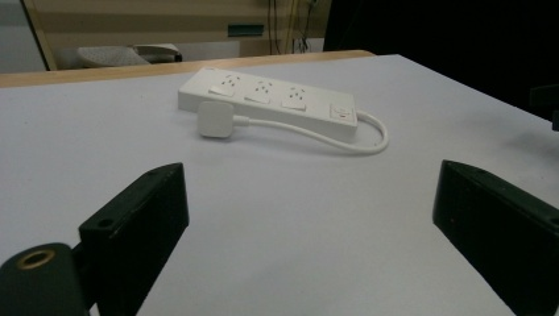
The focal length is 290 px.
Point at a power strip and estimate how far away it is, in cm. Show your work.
Position in the image: (315, 108)
Edges: (183, 85), (357, 119)
Span in pixels = √((357 - 183)² + (119 - 85)²) = 177 px
Real span ≈ 21.0 cm
Depth = focal length × real span / span in pixels = 290 × 21.0 / 177 = 34.4 cm
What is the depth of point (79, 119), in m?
0.305
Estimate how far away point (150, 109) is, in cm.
33.8
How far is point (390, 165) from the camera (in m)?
0.315
